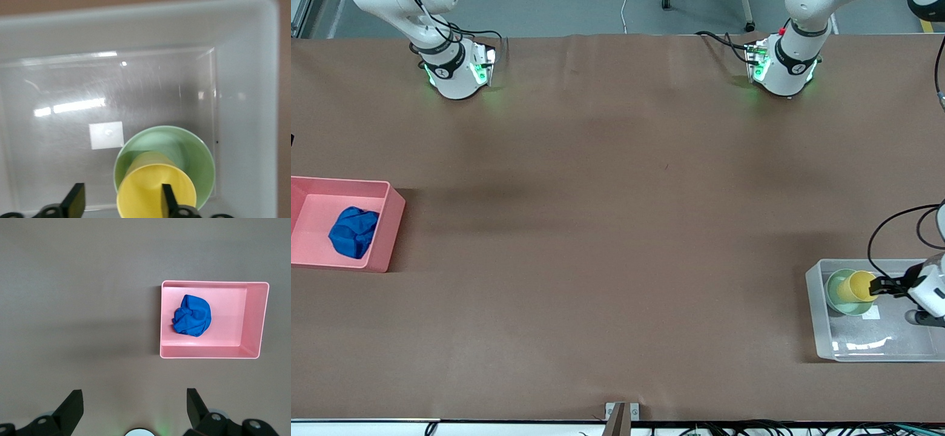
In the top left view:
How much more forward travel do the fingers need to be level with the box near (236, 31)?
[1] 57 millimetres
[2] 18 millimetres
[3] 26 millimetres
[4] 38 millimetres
[1] 57 millimetres

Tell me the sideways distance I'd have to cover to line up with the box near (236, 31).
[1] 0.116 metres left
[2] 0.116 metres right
[2] 0.116 metres right

